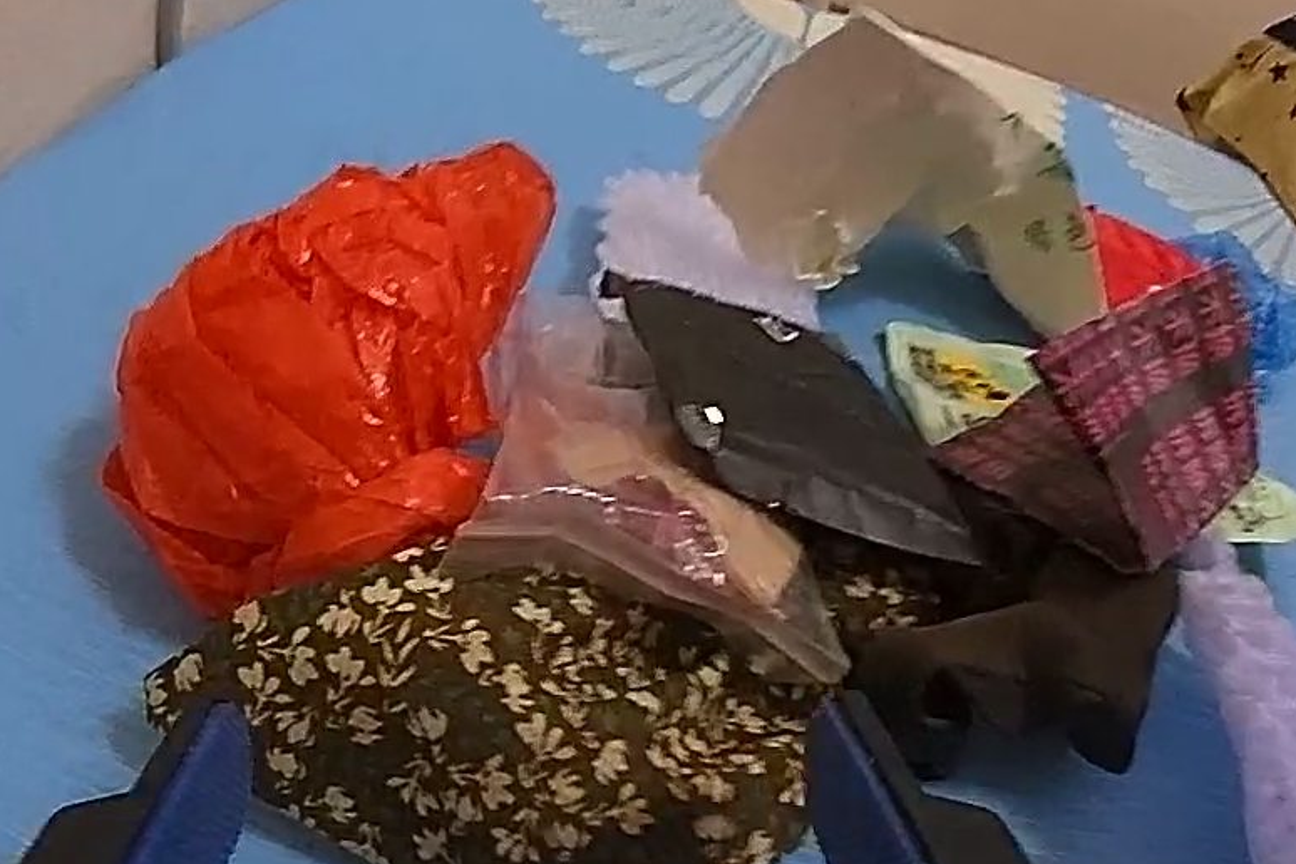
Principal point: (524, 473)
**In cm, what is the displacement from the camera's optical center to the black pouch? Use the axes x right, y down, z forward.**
4.4, -0.7, 18.0

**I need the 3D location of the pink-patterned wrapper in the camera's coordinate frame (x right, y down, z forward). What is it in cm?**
12.6, -0.4, 18.4

